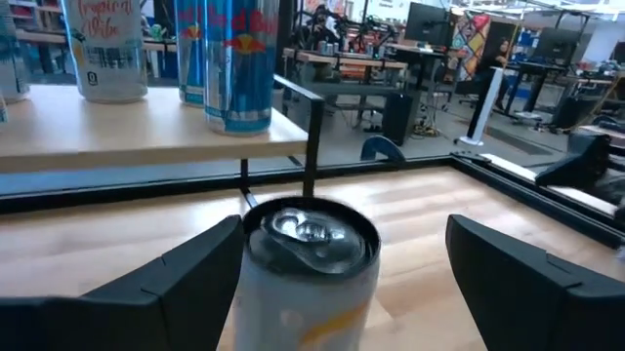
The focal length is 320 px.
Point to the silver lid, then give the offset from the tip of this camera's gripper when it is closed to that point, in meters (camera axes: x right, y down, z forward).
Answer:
[312, 229], offset (-0.011, 0.003, 0.028)

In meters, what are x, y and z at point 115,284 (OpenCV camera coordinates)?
(-0.040, 0.021, 0.063)

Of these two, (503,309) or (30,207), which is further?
(30,207)

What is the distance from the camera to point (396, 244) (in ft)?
1.294

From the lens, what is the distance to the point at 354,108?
168.36 inches

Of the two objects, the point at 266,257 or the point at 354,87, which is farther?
the point at 354,87

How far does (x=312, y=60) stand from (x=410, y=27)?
62.71 inches

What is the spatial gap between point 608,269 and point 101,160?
1.836 ft

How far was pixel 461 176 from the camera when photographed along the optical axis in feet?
2.077

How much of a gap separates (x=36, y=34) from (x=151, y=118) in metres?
3.153

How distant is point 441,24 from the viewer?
4214mm

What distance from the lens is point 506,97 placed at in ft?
17.212

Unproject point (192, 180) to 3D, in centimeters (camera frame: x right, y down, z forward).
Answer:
(-17.1, 0.4, 44.5)

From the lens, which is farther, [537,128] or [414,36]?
[537,128]

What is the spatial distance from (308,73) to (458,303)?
11.536 ft

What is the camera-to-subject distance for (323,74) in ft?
11.932

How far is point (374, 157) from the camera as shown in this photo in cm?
64.3

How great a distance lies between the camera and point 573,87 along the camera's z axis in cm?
415.1
